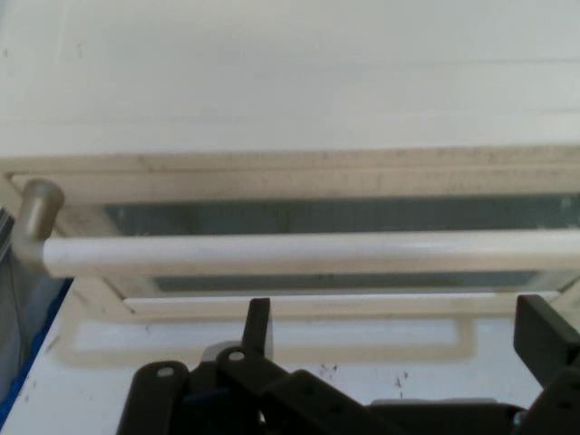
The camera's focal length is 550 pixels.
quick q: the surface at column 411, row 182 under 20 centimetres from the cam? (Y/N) N.
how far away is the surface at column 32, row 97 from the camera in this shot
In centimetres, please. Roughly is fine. 30 centimetres.
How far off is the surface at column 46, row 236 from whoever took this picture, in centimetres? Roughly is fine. 30 centimetres.
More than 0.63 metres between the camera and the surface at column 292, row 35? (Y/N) N.
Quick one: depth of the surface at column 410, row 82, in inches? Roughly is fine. 12 inches.
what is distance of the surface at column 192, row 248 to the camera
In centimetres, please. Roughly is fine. 28 centimetres.
